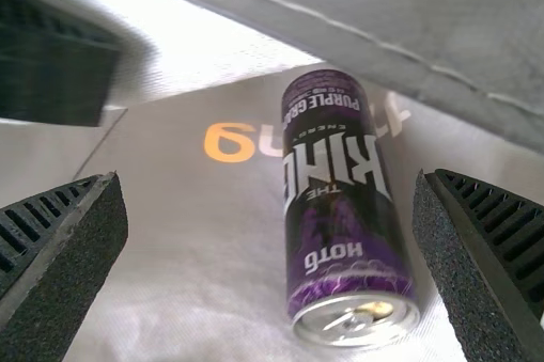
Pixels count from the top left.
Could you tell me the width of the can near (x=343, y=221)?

57 millimetres.

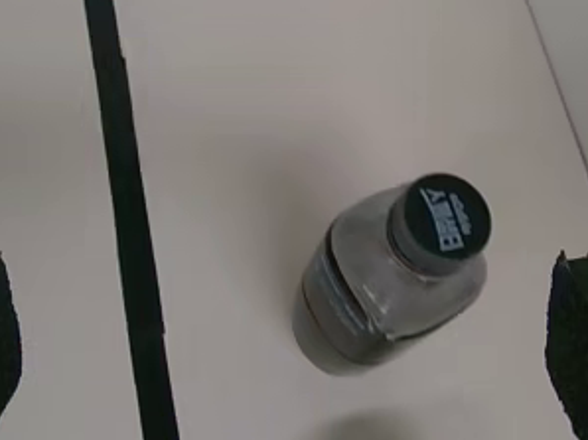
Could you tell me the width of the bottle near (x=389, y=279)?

66 millimetres.

